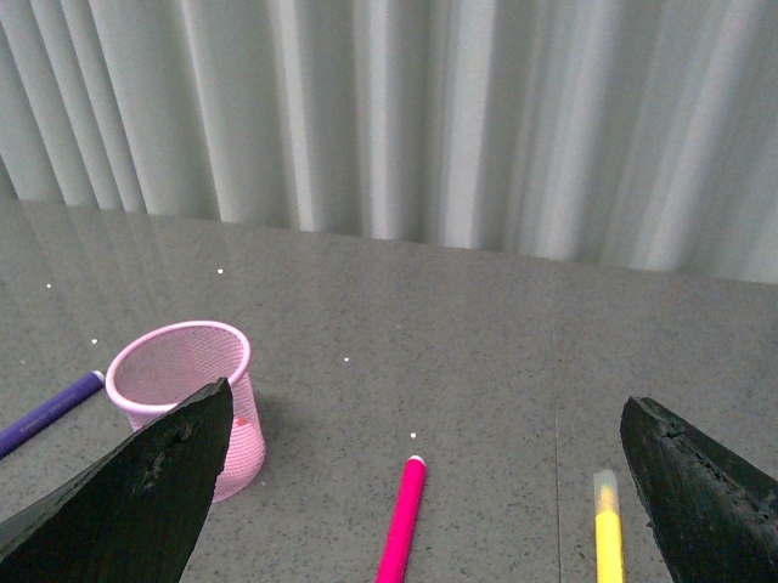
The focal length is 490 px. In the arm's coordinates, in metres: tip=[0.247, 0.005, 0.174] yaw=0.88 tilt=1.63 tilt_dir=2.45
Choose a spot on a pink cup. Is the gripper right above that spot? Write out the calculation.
Pink cup: at (182, 357)
Spot straight below the gripper: below the picture
Gap right in the picture ≈ -0.162 m
Gap up in the picture ≈ 0.214 m
Picture right, in the arm's axes = (cos(yaw), sin(yaw)) = (cos(0.88), sin(0.88)) = (0.637, 0.771)
Picture up, in the arm's axes = (-sin(yaw), cos(yaw)) = (-0.771, 0.637)
Move = gap right × picture right + gap up × picture up = -0.162 × (0.637, 0.771) + 0.214 × (-0.771, 0.637) = (-0.268, 0.011) m
New position = tip + move = (0.247, 0.005) + (-0.268, 0.011) = (-0.021, 0.016) m
Distance to move = √((-0.268)² + 0.011²) = 0.268 m
Lined up (within 0.02 m)? 0.268 ≥ 0.02, so no
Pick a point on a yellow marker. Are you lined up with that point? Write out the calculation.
Yellow marker: at (605, 491)
Spot straight below the gripper: below the picture
Gap right in the picture ≈ 0.135 m
Gap up in the picture ≈ 0.156 m
Picture right, in the arm's axes = (cos(yaw), sin(yaw)) = (cos(0.88), sin(0.88)) = (0.637, 0.771)
Picture up, in the arm's axes = (-sin(yaw), cos(yaw)) = (-0.771, 0.637)
Move = gap right × picture right + gap up × picture up = 0.135 × (0.637, 0.771) + 0.156 × (-0.771, 0.637) = (-0.034, 0.203) m
New position = tip + move = (0.247, 0.005) + (-0.034, 0.203) = (0.213, 0.208) m
Distance to move = √((-0.034)² + 0.203²) = 0.206 m
Lined up (within 0.02 m)? 0.206 ≥ 0.02, so no
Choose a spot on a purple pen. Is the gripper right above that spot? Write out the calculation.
Purple pen: at (88, 385)
Spot straight below the gripper: below the picture
Gap right in the picture ≈ -0.280 m
Gap up in the picture ≈ 0.264 m
Picture right, in the arm's axes = (cos(yaw), sin(yaw)) = (cos(0.88), sin(0.88)) = (0.637, 0.771)
Picture up, in the arm's axes = (-sin(yaw), cos(yaw)) = (-0.771, 0.637)
Move = gap right × picture right + gap up × picture up = -0.280 × (0.637, 0.771) + 0.264 × (-0.771, 0.637) = (-0.382, -0.048) m
New position = tip + move = (0.247, 0.005) + (-0.382, -0.048) = (-0.135, -0.043) m
Distance to move = √((-0.382)² + (-0.048)²) = 0.385 m
Lined up (within 0.02 m)? 0.385 ≥ 0.02, so no
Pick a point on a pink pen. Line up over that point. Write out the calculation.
Pink pen: at (411, 485)
Spot straight below the gripper: below the picture
Gap right in the picture ≈ 0.002 m
Gap up in the picture ≈ 0.160 m
Picture right, in the arm's axes = (cos(yaw), sin(yaw)) = (cos(0.88), sin(0.88)) = (0.637, 0.771)
Picture up, in the arm's axes = (-sin(yaw), cos(yaw)) = (-0.771, 0.637)
Move = gap right × picture right + gap up × picture up = 0.002 × (0.637, 0.771) + 0.160 × (-0.771, 0.637) = (-0.122, 0.103) m
New position = tip + move = (0.247, 0.005) + (-0.122, 0.103) = (0.125, 0.108) m
Distance to move = √((-0.122)² + 0.103²) = 0.160 m
Lined up before the move (within 0.02 m)? 0.160 ≥ 0.02, so no
